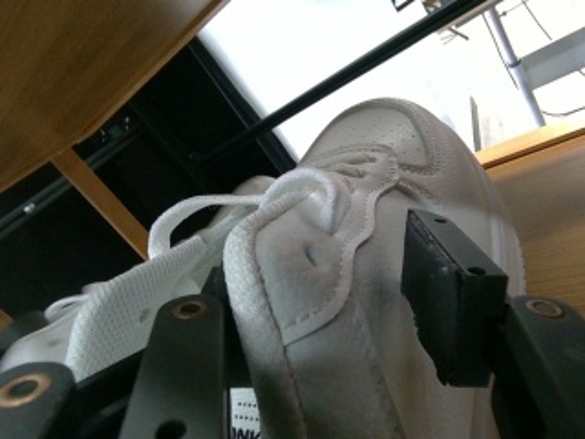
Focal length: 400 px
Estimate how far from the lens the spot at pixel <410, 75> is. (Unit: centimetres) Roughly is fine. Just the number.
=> 163
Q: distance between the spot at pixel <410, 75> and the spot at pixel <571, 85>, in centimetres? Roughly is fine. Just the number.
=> 86
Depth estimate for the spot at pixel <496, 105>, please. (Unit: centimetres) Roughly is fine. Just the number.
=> 208
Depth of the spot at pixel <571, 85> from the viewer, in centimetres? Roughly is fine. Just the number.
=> 183
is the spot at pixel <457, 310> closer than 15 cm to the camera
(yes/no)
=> yes
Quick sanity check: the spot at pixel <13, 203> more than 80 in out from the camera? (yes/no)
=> no
